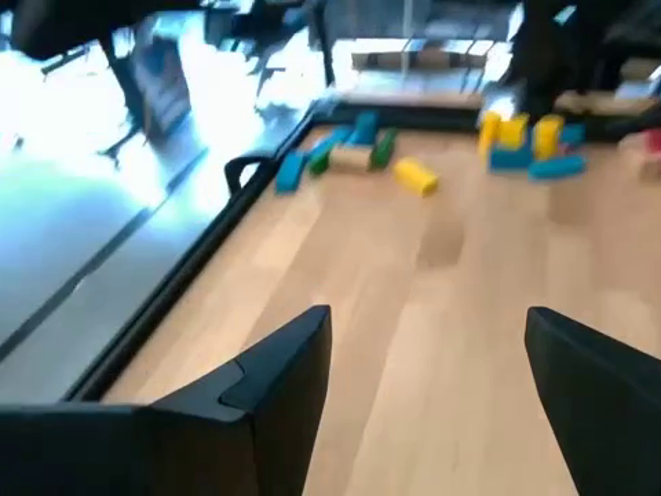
### Tell me how far into the scene the point at <46, 255> sits, measured from the camera. Say it as you would aloud.
two thousand sixty-five millimetres

### closer to camera: the point at <585, 44> or the point at <320, 174>?
the point at <320, 174>

### Can you tell how far the point at <305, 367> is from the camera? Say it as you would aloud.
eighty-two millimetres

### Pick the farther one: the point at <24, 382> or the point at <30, 115>.
the point at <30, 115>

